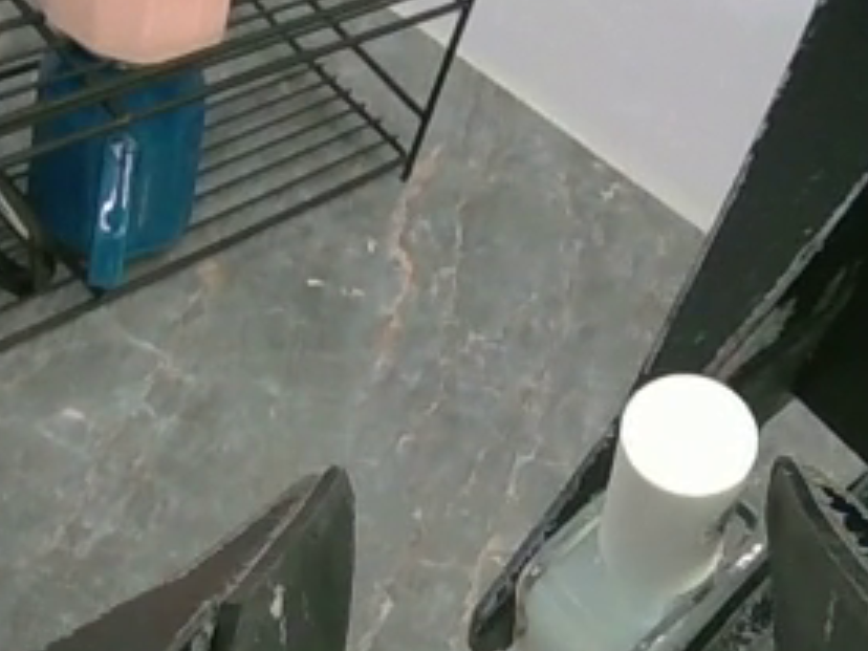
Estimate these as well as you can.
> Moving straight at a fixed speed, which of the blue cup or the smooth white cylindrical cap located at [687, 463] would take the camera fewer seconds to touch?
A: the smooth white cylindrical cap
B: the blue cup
A: the smooth white cylindrical cap
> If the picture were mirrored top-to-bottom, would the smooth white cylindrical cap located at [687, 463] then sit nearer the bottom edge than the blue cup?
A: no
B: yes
A: no
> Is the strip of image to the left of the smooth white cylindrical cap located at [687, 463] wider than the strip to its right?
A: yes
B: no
A: yes
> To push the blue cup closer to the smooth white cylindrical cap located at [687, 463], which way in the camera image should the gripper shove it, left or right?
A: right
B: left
A: right
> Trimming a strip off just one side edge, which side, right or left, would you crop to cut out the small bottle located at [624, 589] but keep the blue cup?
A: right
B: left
A: right
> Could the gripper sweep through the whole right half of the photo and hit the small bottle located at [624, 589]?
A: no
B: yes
B: yes
